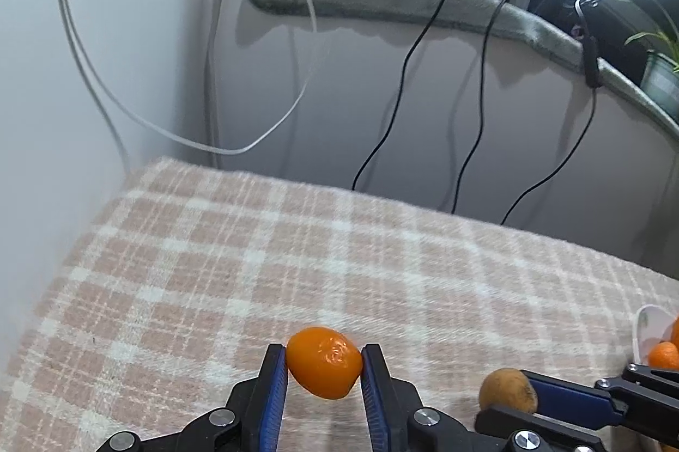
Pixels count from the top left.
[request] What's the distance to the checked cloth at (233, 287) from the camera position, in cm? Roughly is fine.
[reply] 18
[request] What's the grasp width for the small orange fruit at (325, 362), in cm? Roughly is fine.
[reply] 3
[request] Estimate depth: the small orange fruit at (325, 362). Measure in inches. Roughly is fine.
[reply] 4
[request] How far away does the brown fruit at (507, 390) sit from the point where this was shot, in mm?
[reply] 120
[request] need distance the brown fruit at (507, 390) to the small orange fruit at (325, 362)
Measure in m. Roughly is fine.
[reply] 0.08
